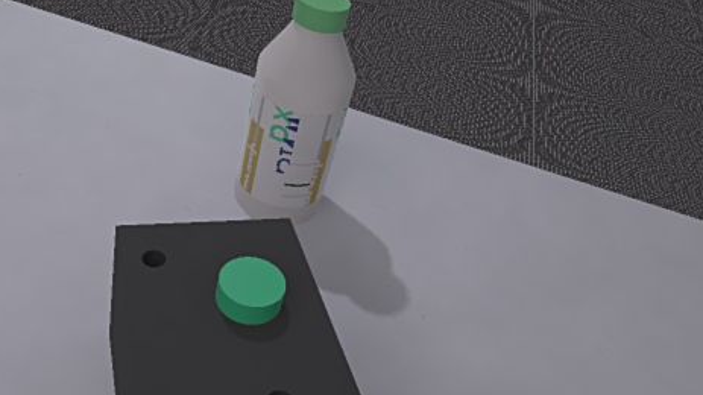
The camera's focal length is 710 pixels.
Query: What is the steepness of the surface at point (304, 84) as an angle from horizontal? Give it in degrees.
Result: 62 deg.
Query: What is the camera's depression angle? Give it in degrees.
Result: 37 deg.
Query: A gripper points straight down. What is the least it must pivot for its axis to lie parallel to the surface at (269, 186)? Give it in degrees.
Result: 0 deg.
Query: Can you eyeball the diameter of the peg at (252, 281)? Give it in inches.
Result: 1 inch.
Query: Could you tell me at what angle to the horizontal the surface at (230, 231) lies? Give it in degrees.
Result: 0 deg.
